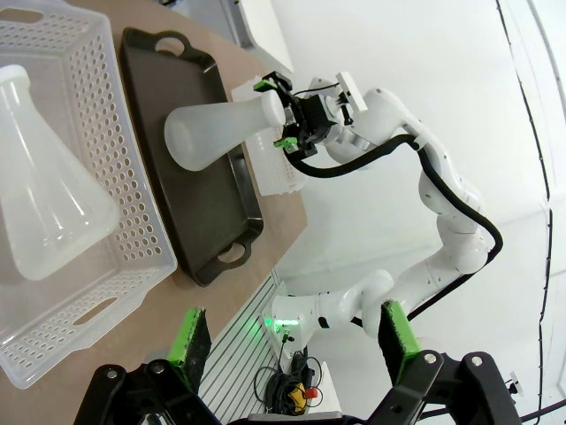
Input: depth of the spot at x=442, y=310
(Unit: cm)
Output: Looks like 166.5 cm.
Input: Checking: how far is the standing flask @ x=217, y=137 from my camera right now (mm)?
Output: The standing flask @ x=217, y=137 sits about 439 mm away.
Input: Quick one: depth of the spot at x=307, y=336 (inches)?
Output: The camera is 40.9 in from the spot at x=307, y=336.
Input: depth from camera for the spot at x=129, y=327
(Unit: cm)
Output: It's roughly 31.7 cm from the lens.
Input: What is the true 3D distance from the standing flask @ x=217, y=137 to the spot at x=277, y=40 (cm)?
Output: ~114.2 cm
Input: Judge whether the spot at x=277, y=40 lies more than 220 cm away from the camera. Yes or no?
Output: no
